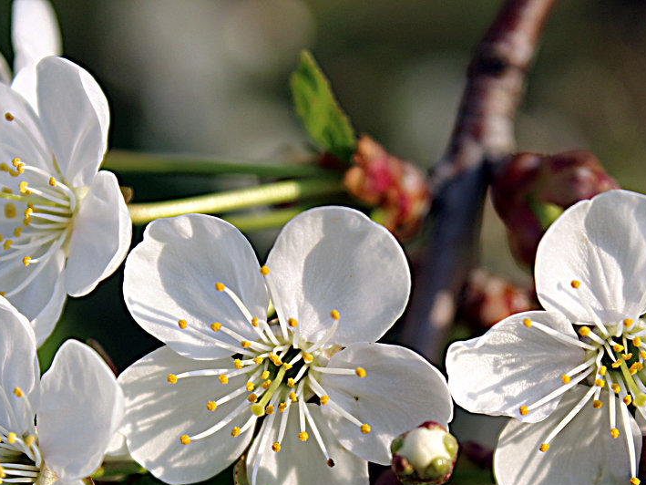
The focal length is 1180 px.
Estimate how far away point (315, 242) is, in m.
0.099
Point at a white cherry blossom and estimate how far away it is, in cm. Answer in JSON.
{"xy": [610, 357], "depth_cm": 10.5}
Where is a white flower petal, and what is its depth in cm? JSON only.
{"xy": [566, 470], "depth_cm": 10.1}
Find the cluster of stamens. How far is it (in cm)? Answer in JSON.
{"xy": [623, 371], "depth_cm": 10.1}
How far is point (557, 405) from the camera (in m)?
0.101
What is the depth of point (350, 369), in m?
0.100
